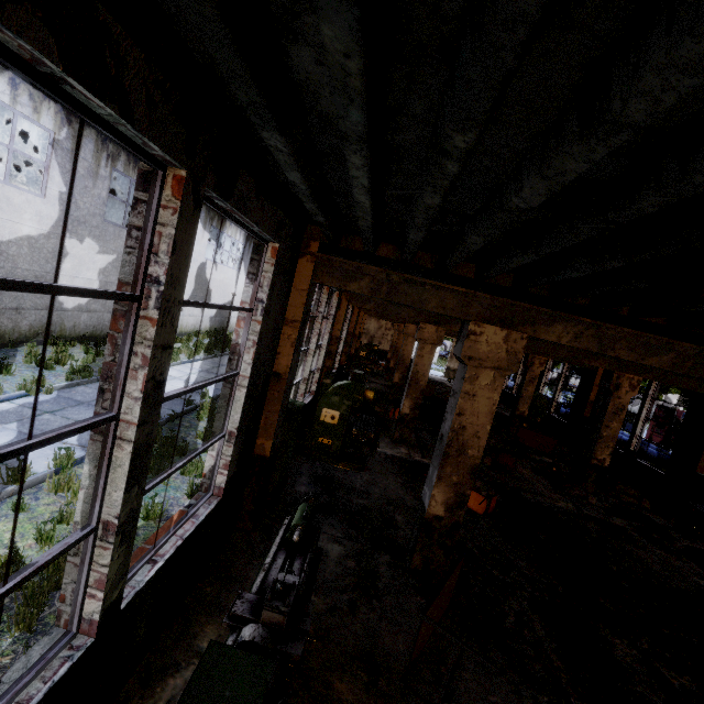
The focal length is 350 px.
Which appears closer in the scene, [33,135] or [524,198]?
[524,198]

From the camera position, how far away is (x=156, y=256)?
2.17 meters

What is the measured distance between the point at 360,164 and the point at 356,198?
0.64 metres

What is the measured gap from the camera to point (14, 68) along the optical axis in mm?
1245

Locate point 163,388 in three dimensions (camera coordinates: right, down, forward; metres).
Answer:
(-1.32, 0.26, 2.46)

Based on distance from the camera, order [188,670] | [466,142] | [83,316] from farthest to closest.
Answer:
1. [83,316]
2. [188,670]
3. [466,142]

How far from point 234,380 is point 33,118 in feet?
40.8

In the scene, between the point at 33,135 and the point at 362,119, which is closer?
the point at 362,119

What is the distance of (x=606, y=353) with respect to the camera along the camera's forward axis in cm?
500

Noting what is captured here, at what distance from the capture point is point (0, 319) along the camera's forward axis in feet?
35.8

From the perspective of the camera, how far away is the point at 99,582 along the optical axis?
238 cm

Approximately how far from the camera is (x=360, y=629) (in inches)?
165

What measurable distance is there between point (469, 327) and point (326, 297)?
166 inches

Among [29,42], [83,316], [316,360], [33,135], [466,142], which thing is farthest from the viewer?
[33,135]

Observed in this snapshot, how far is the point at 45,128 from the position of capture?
10.8m

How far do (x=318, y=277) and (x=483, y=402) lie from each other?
118 inches

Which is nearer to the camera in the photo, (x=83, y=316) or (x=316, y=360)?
(x=316, y=360)

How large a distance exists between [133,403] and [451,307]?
13.5 feet

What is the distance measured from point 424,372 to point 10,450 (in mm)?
10196

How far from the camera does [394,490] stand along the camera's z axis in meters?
8.03

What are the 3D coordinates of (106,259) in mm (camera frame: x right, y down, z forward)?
(-9991, -3777, 14305)

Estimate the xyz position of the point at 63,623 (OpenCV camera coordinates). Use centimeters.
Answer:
(-199, 187, 243)

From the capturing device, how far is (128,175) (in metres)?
14.4
